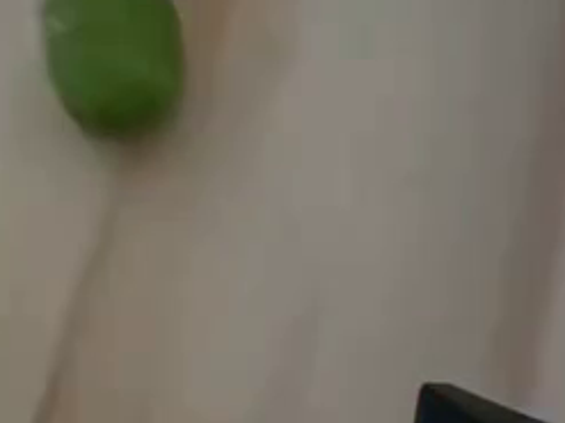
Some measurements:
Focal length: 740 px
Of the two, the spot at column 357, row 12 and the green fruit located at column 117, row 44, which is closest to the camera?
Closer: the green fruit located at column 117, row 44
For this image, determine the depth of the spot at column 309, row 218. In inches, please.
9.8 inches, roughly.
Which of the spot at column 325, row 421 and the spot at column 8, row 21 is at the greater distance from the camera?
The spot at column 8, row 21.
